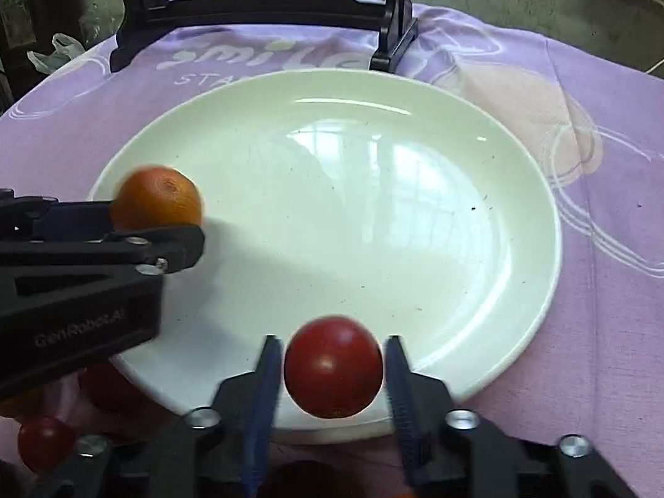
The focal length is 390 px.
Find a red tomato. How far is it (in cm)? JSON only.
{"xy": [334, 368], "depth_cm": 10.0}
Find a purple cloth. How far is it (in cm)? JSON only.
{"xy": [643, 325], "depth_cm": 15.6}
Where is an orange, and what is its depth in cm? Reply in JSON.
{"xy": [156, 197], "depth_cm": 14.8}
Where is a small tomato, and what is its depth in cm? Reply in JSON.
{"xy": [43, 443], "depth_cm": 11.3}
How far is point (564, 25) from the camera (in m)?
0.707
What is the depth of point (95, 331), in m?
0.071
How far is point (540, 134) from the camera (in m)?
0.251
